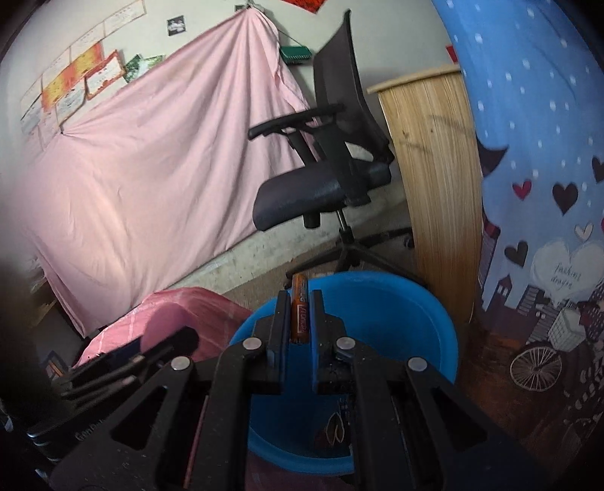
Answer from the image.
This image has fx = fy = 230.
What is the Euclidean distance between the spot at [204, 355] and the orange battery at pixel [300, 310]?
21.6 cm.
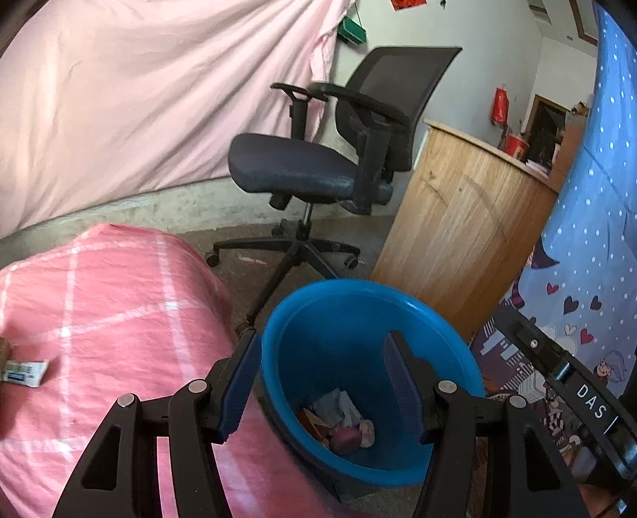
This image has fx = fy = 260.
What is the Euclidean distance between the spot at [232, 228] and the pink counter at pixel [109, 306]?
112.5 cm.
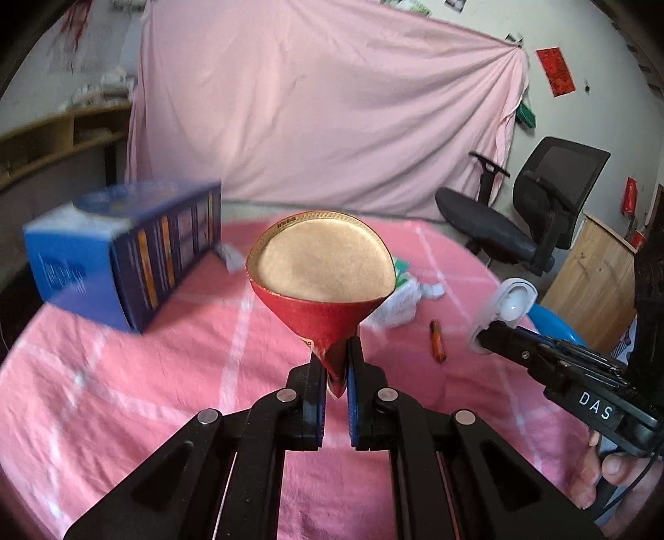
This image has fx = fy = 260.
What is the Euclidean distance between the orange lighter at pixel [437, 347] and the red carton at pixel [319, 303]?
14.9 cm.
